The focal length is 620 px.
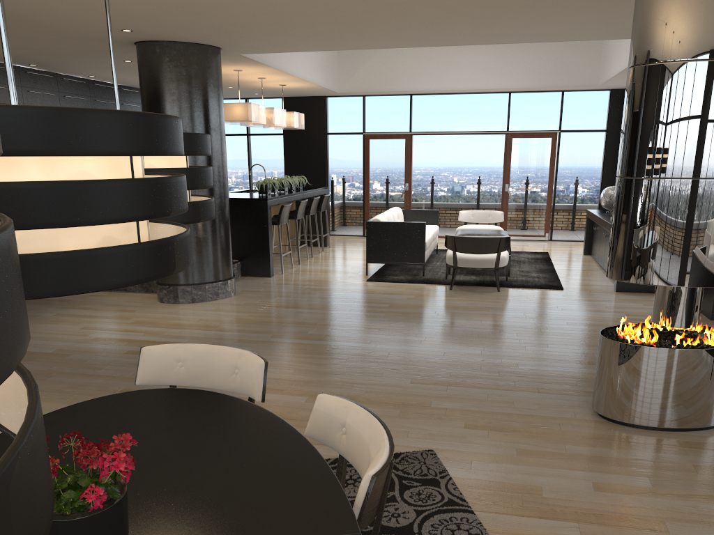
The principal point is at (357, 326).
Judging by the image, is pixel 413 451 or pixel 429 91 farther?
pixel 429 91

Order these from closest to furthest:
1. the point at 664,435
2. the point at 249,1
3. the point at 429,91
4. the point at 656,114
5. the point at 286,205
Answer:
the point at 656,114 < the point at 664,435 < the point at 249,1 < the point at 286,205 < the point at 429,91

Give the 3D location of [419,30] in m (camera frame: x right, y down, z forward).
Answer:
(0.58, -2.77, 5.75)

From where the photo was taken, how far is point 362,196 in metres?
12.5

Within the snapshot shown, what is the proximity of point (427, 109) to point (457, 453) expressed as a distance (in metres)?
9.69

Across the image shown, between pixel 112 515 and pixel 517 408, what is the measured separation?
10.5 feet

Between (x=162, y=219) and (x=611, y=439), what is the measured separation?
2933 millimetres

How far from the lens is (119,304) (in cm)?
696

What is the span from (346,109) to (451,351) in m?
8.27

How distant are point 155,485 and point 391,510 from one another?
148 cm

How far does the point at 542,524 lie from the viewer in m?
2.78

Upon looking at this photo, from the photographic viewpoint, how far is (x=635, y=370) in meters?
3.65

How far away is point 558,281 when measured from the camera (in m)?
8.05

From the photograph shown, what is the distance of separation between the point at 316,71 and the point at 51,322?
20.1 feet

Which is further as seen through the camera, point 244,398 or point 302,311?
point 302,311

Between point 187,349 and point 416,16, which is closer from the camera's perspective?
point 187,349

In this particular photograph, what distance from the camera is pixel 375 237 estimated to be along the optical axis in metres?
8.38

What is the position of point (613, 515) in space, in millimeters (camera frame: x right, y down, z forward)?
(1188, 877, 2847)

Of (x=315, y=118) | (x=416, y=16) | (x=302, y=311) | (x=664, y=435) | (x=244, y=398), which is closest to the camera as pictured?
(x=664, y=435)

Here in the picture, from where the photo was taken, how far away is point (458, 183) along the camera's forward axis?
45.2 ft

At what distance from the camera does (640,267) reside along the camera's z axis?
138 inches

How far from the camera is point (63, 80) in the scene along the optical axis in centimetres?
869

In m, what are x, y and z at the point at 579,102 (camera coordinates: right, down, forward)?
(4.04, -4.09, 11.20)
